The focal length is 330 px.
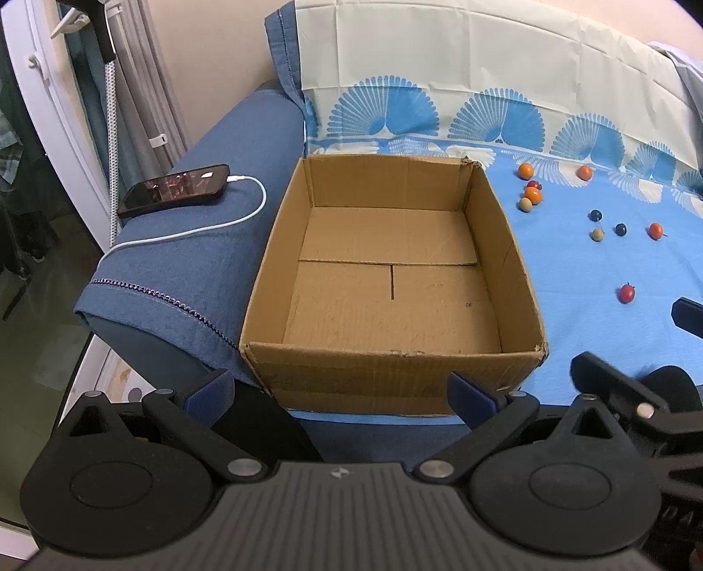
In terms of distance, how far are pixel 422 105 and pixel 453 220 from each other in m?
0.358

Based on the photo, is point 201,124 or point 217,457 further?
point 201,124

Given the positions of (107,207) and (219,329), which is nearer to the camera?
(219,329)

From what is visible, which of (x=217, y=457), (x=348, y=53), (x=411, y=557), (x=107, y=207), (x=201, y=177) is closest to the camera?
(x=411, y=557)

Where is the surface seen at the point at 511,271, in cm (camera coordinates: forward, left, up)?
(34.1, -19.3, 2.5)

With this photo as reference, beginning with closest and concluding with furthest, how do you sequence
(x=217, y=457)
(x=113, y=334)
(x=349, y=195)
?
(x=217, y=457) → (x=113, y=334) → (x=349, y=195)

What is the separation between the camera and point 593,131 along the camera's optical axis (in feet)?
2.002

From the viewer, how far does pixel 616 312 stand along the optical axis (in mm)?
395

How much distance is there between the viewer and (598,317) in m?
0.397

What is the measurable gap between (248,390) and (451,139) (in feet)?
2.356

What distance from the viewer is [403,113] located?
0.686 m

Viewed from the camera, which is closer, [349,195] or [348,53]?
[349,195]

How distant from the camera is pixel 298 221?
470mm

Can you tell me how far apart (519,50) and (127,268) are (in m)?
0.890

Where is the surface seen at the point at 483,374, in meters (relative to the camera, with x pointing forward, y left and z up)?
(0.271, -0.128, -0.074)

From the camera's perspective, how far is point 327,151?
0.757 metres

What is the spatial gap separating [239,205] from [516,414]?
388 millimetres

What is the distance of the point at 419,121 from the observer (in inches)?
27.24

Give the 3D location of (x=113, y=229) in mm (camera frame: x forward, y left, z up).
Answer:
(654, 569, 158)

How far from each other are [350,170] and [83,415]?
49.1 centimetres

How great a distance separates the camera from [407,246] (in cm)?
48.3

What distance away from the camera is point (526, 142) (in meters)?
0.682

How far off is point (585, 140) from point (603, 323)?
583 mm
